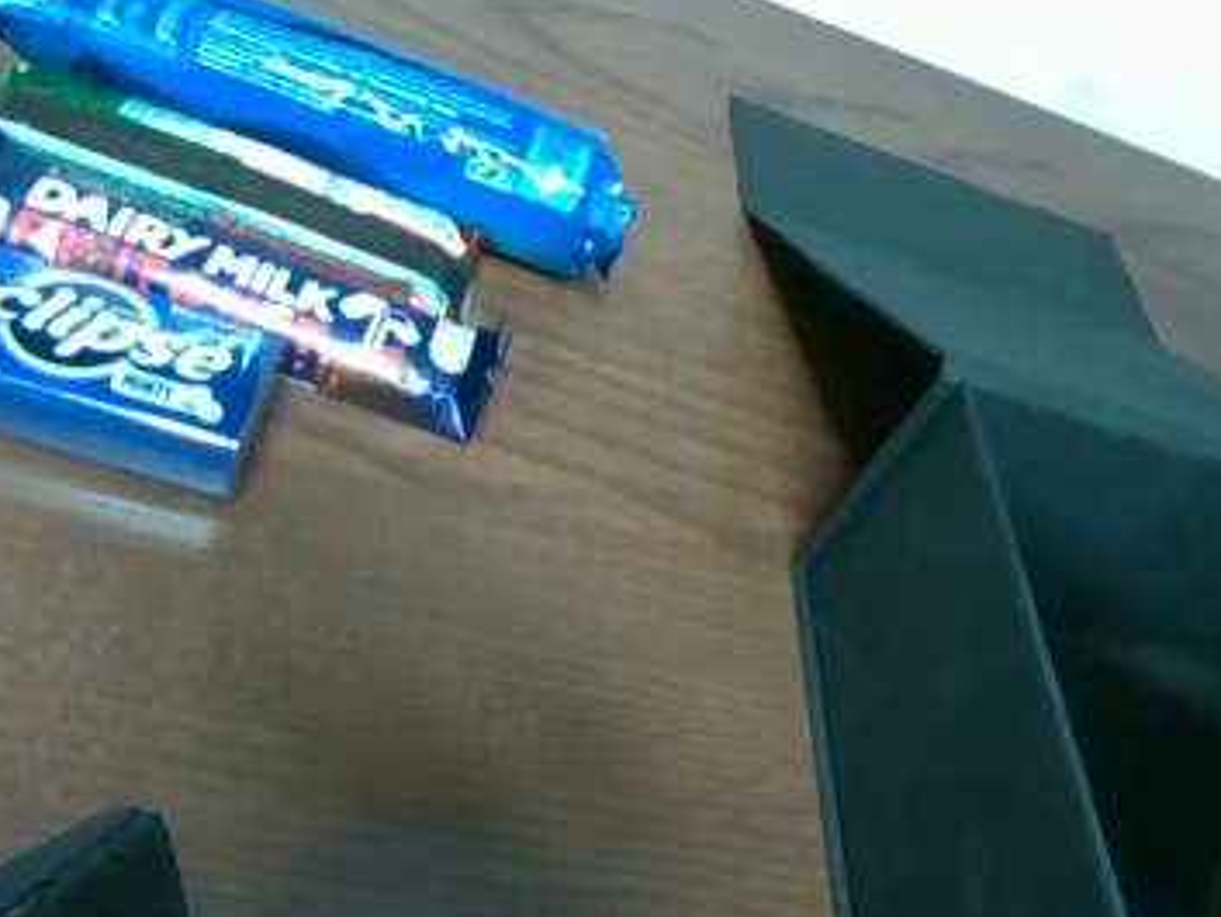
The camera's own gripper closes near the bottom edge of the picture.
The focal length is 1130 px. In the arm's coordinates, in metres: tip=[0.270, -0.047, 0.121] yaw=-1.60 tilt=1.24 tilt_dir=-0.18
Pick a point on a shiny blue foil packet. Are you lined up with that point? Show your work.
Shiny blue foil packet: at (129, 22)
Going straight down, the gripper lands: below the picture
Gap right in the picture: about -0.117 m
Gap up in the picture: about 0.248 m
Picture right, in the arm's axes = (cos(yaw), sin(yaw)) = (cos(-1.60), sin(-1.60)) = (-0.029, -1.000)
Picture up, in the arm's axes = (-sin(yaw), cos(yaw)) = (1.000, -0.029)
Move = gap right * picture right + gap up * picture up = -0.117 * (-0.029, -1.000) + 0.248 * (1.000, -0.029) = (0.251, 0.110) m
New position = tip + move = (0.270, -0.047) + (0.251, 0.110) = (0.521, 0.063) m
Distance to move = sqrt(0.251^2 + 0.110^2) = 0.274 m
Lined up (within 0.02 m)? 0.274 >= 0.02, so no
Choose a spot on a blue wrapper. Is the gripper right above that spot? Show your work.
Blue wrapper: at (12, 347)
Going straight down, the gripper lands: below the picture
Gap right in the picture: about -0.104 m
Gap up in the picture: about 0.139 m
Picture right, in the arm's axes = (cos(yaw), sin(yaw)) = (cos(-1.60), sin(-1.60)) = (-0.029, -1.000)
Picture up, in the arm's axes = (-sin(yaw), cos(yaw)) = (1.000, -0.029)
Move = gap right * picture right + gap up * picture up = -0.104 * (-0.029, -1.000) + 0.139 * (1.000, -0.029) = (0.142, 0.100) m
New position = tip + move = (0.270, -0.047) + (0.142, 0.100) = (0.412, 0.053) m
Distance to move = sqrt(0.142^2 + 0.100^2) = 0.174 m
Lined up (within 0.02 m)? 0.174 >= 0.02, so no
